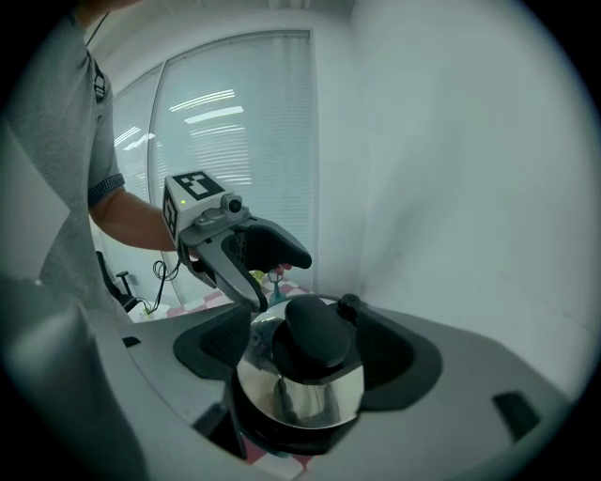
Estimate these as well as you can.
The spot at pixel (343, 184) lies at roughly 0.66 m from the camera.
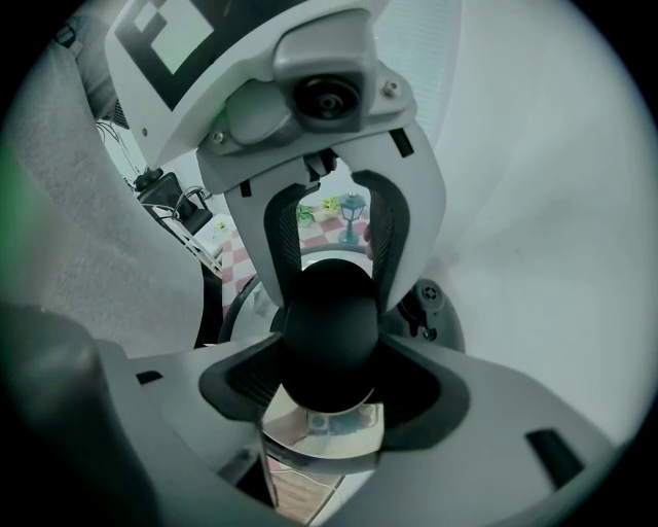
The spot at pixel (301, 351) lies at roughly 0.07 m from the camera.
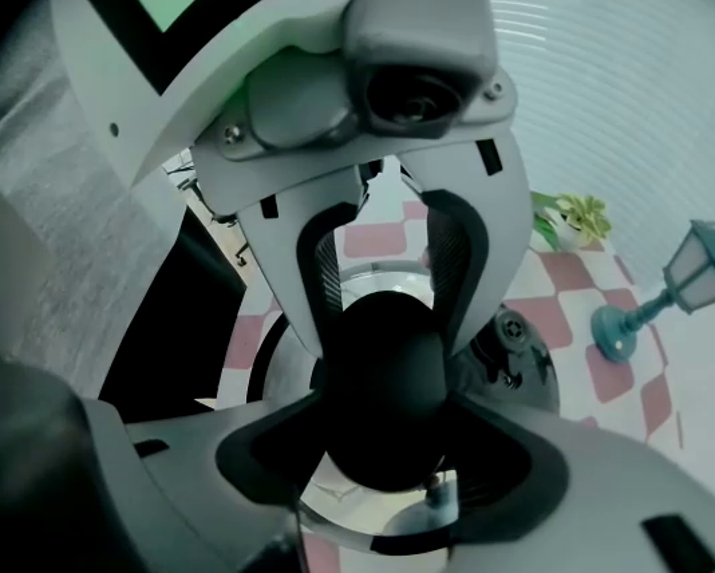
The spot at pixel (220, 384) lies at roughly 0.17 m from the camera.
